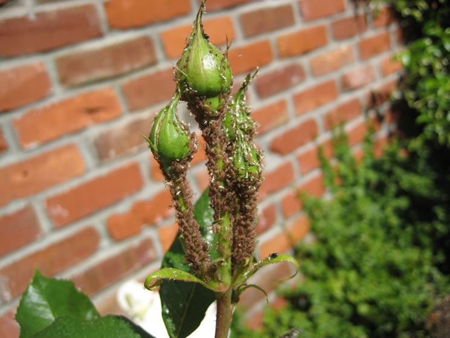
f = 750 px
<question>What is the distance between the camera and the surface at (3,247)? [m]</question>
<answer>It's roughly 1.24 metres from the lens.</answer>
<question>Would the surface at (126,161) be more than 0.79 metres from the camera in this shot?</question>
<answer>Yes</answer>
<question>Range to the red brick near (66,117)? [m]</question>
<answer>It's roughly 1.33 metres from the lens.</answer>
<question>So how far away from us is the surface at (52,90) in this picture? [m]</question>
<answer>The camera is 1.31 metres from the surface at (52,90).</answer>
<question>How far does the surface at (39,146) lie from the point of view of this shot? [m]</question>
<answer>It's roughly 1.29 metres from the lens.</answer>
